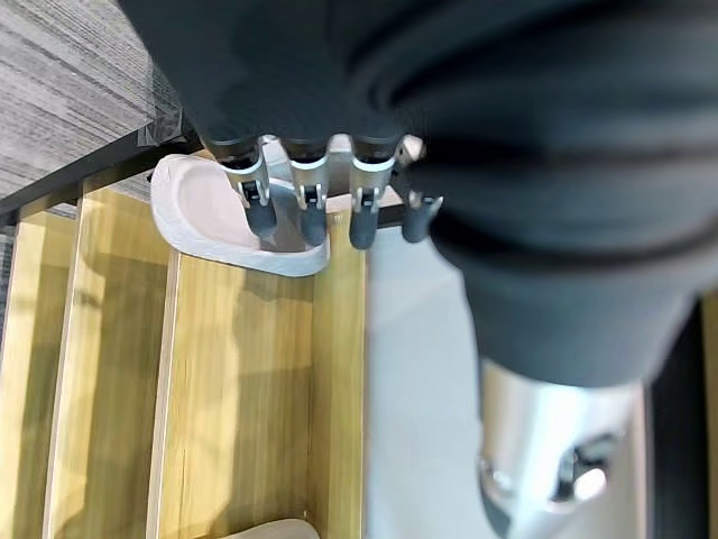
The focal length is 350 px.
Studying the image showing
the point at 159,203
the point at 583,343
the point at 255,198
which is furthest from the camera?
the point at 159,203

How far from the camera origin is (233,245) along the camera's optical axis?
0.303 metres

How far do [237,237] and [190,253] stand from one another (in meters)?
0.044

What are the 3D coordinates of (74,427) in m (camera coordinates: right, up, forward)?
(-0.302, -0.140, 0.358)

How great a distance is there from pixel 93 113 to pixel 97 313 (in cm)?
43.1

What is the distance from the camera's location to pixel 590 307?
0.164ft

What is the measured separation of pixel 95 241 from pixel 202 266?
168 millimetres

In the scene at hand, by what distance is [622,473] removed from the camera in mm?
265

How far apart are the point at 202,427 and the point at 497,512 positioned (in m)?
0.292

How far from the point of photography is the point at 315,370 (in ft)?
1.443

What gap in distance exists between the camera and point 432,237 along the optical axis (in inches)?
2.72

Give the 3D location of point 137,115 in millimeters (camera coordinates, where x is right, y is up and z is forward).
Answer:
(-434, 330, 656)

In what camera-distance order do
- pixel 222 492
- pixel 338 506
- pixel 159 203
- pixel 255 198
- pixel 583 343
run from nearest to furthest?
pixel 583 343, pixel 255 198, pixel 159 203, pixel 222 492, pixel 338 506

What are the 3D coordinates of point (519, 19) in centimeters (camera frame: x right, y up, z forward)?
(1.7, 3.0, 3.9)

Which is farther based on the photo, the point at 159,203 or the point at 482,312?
the point at 159,203

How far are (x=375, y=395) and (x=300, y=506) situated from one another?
6.11 inches

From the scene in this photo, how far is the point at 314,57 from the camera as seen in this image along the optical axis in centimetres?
5.6

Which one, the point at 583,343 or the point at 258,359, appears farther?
the point at 258,359

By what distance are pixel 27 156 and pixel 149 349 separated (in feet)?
1.245

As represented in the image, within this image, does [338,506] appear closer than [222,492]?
No

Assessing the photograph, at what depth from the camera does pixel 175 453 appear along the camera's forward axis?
28.0 centimetres

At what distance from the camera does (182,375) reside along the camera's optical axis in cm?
28.5

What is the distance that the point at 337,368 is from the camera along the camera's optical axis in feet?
1.420
